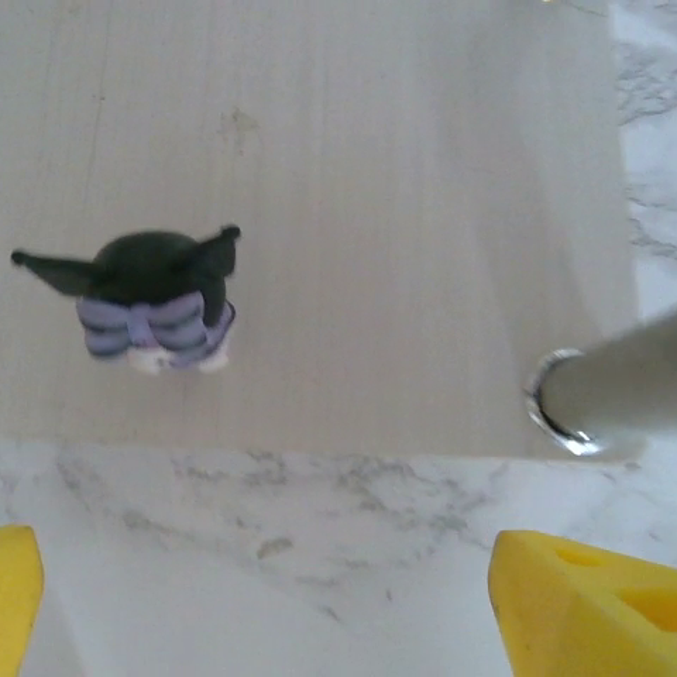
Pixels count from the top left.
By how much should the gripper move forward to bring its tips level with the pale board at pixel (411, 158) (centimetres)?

roughly 12.5 cm

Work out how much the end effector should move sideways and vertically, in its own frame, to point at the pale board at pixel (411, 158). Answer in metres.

right by 0.048 m, then up by 0.050 m

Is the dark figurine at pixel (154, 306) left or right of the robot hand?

left

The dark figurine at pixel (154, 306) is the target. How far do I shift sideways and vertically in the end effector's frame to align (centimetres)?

left by 2.6 cm, then up by 2.5 cm

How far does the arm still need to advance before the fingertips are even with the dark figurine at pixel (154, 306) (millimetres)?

roughly 51 mm

